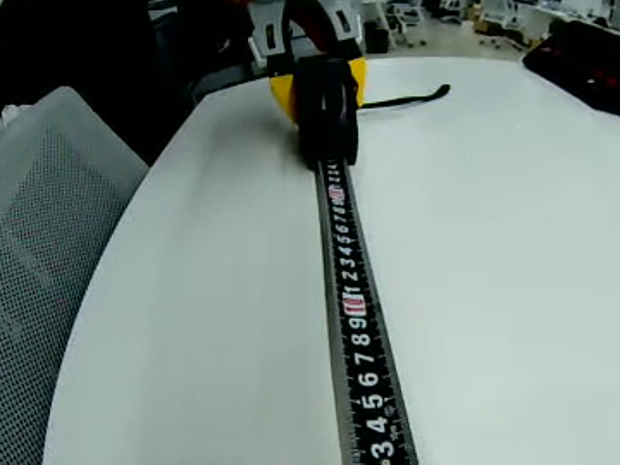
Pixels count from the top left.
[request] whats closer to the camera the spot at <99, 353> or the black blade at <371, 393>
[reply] The black blade at <371, 393>.
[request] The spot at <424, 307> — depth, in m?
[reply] ~0.174 m.
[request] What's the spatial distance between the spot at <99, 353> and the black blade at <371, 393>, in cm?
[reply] ~17.6 cm.
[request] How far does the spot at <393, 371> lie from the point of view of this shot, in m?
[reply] ~0.141 m.
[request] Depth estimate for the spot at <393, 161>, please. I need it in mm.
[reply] ~287 mm.
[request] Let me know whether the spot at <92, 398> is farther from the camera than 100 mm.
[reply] Yes.
